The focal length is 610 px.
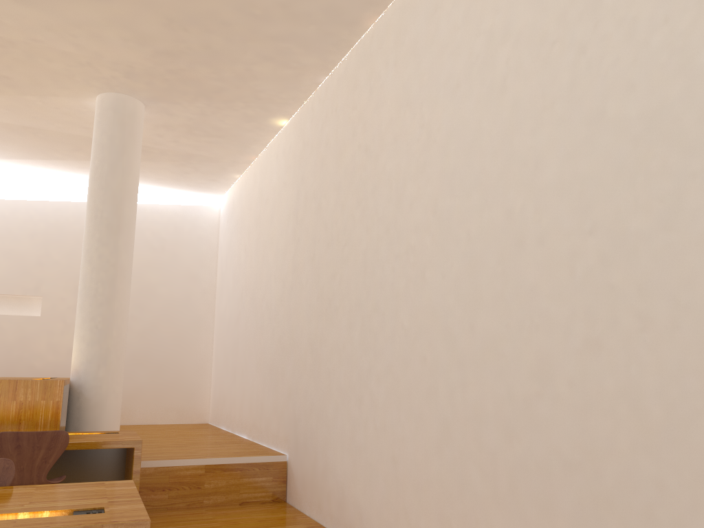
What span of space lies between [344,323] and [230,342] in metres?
3.72

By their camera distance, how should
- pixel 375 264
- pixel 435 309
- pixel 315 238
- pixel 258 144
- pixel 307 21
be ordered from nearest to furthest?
1. pixel 435 309
2. pixel 375 264
3. pixel 307 21
4. pixel 315 238
5. pixel 258 144

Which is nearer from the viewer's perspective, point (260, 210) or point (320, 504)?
point (320, 504)

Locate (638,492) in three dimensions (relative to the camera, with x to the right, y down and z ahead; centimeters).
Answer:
(90, 72, 191)

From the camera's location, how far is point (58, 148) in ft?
23.0

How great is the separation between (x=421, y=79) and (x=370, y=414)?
201 centimetres

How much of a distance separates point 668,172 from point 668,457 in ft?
2.85

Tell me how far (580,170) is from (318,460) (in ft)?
10.0

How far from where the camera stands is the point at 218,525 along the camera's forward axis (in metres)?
4.25

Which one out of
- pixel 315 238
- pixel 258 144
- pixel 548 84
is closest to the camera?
pixel 548 84

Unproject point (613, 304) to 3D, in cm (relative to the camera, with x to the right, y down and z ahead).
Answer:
(88, 14, 206)

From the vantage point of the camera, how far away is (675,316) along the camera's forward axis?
6.04ft

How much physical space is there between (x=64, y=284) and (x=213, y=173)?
2487 millimetres

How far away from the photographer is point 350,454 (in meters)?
3.97

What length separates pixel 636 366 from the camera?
195 centimetres

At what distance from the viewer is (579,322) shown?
7.21 feet

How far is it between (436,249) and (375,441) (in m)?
1.27

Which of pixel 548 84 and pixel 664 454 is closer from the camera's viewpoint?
pixel 664 454

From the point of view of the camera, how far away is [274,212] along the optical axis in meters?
6.19

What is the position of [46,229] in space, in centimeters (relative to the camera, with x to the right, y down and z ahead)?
(-404, -45, 806)

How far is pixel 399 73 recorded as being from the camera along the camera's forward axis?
3.76 meters

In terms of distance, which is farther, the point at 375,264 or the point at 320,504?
the point at 320,504

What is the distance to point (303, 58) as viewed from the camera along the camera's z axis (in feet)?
15.6
